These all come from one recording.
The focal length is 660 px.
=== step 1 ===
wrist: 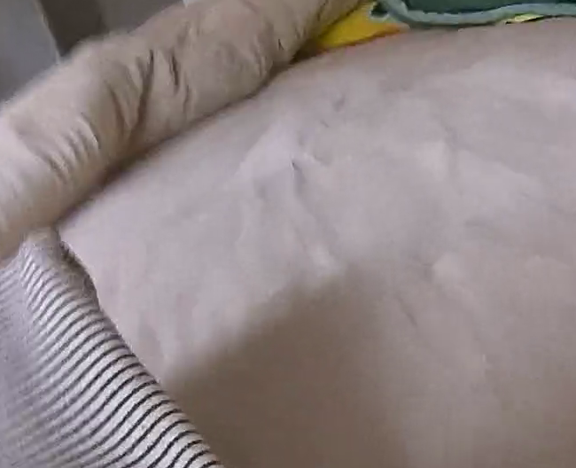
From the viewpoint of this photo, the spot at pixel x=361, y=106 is 0.654 m away.
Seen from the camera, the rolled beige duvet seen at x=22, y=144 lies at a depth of 0.654 m.
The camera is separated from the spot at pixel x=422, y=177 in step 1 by 0.424 m.
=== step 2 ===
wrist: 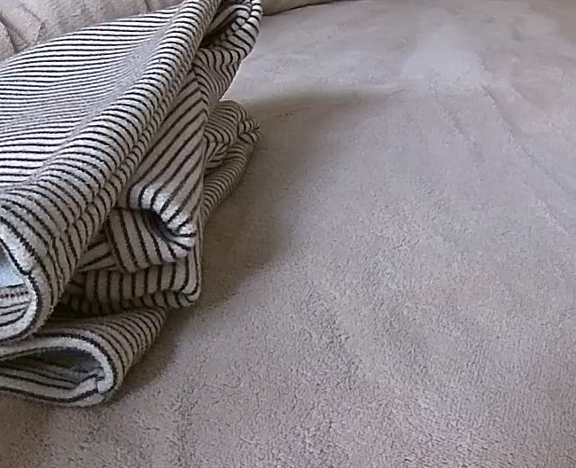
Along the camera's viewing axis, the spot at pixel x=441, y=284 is 0.212 m out.
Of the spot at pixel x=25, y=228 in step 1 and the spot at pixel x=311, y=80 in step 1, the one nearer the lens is the spot at pixel x=25, y=228 in step 1.
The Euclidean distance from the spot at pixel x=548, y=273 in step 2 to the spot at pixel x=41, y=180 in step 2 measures 0.163 m.
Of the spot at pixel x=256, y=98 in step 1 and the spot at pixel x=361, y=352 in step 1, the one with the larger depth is the spot at pixel x=256, y=98 in step 1.
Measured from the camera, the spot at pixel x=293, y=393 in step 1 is 0.262 m away.
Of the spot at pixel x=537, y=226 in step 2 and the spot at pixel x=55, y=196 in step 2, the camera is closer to the spot at pixel x=55, y=196 in step 2.
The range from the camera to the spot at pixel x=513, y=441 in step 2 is 0.153 m.
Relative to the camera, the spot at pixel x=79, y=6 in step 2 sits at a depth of 0.445 m.
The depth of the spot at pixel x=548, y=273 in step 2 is 0.211 m.
